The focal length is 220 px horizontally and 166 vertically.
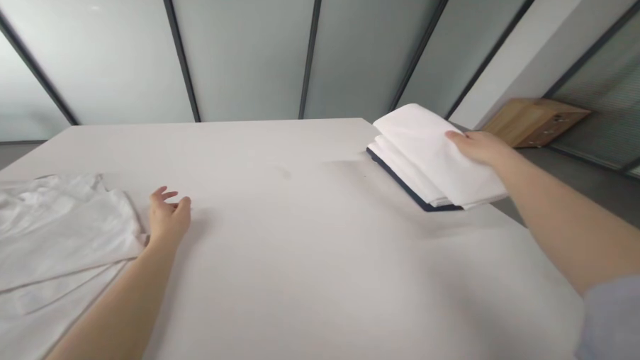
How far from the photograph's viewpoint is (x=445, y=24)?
5.716 ft

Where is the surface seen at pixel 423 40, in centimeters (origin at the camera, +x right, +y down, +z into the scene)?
(87.8, -157.2, 182.7)

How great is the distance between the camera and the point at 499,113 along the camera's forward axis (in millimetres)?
2702

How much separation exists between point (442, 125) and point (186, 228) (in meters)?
0.577

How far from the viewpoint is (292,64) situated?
1.631 m

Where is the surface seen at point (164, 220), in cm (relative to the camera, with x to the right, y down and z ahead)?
(-26.4, 9.1, 35.4)

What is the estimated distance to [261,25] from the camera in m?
1.308

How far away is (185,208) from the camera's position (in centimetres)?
38.8

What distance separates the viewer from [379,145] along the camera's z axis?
2.295 ft

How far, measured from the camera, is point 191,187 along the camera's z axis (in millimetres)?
513

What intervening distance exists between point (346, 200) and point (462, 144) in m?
0.279

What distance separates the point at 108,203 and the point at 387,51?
2283mm

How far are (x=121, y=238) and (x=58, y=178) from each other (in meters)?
0.330

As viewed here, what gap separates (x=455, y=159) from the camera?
47.1 centimetres

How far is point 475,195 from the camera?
18.06 inches

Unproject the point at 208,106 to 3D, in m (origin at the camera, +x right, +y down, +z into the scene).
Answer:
(-0.983, -0.859, 1.711)

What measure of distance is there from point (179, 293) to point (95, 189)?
0.377 meters
